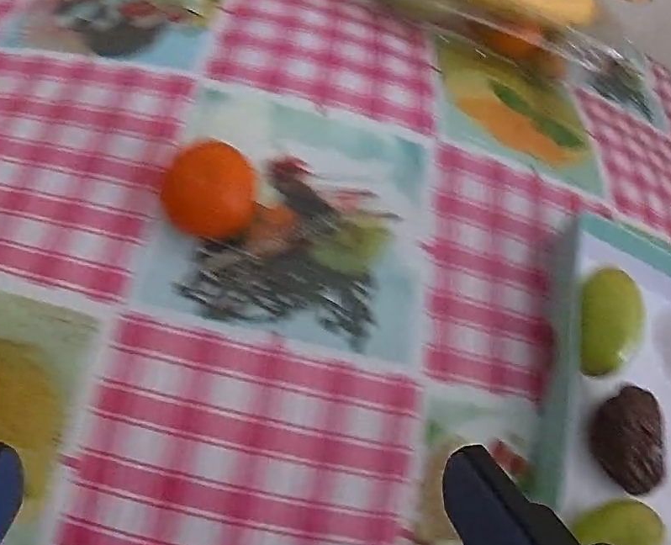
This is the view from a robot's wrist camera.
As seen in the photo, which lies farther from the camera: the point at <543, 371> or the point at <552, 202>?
the point at <552, 202>
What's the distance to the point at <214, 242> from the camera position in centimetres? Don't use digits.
twenty-one centimetres
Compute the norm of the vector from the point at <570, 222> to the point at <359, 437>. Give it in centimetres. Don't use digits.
fifteen centimetres
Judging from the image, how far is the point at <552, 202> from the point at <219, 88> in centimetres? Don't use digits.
nineteen centimetres
